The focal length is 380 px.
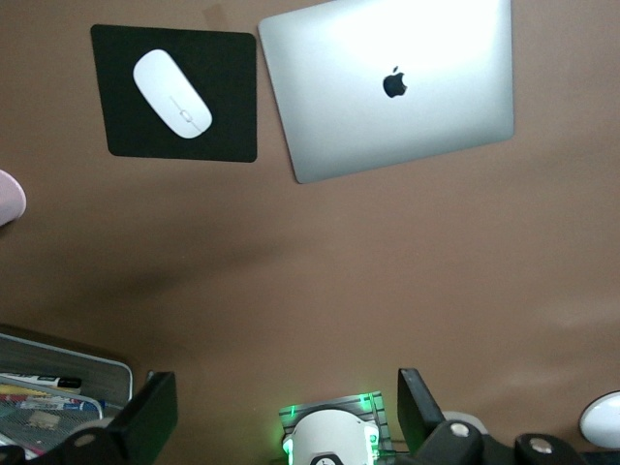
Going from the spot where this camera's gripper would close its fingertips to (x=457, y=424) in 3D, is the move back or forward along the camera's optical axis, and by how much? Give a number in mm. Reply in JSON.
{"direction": "back", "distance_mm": 59}

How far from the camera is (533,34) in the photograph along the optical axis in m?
0.46

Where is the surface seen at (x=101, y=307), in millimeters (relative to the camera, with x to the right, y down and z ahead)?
(-349, 117, 614)

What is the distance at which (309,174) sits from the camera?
1.728 ft

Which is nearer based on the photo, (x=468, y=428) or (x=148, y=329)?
(x=468, y=428)

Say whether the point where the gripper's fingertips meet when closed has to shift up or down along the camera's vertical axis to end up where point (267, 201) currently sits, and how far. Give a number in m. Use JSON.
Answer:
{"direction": "up", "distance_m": 0.113}

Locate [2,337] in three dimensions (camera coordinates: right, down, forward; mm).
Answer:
(-500, 162, 600)

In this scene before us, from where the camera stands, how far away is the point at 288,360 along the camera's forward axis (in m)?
0.66

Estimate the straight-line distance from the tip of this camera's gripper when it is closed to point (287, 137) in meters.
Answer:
0.40

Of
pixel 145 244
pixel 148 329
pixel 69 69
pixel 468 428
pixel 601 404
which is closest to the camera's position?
pixel 468 428

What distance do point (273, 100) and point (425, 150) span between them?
216mm

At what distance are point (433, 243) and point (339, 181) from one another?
0.574ft

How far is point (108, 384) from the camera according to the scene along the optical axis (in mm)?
633

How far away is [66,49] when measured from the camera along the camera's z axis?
0.47 metres

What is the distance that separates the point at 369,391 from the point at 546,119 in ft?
1.72

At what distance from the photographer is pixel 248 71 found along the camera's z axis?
0.48m

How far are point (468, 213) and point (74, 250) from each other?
0.60 meters

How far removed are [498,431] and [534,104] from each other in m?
0.60

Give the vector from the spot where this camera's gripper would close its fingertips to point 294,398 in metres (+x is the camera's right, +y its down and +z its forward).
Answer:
(-0.025, 0.236, 0.525)

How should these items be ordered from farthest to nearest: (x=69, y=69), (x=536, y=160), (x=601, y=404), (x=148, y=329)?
1. (x=601, y=404)
2. (x=148, y=329)
3. (x=536, y=160)
4. (x=69, y=69)

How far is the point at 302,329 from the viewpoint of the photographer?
0.63 metres

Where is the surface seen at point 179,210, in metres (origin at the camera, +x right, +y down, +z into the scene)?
(-0.196, -0.038, 0.551)

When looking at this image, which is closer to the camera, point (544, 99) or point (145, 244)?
point (544, 99)

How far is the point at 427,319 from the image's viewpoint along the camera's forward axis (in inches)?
24.57

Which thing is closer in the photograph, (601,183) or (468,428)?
(468,428)

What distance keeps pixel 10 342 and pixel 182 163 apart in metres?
0.42

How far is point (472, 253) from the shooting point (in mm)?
578
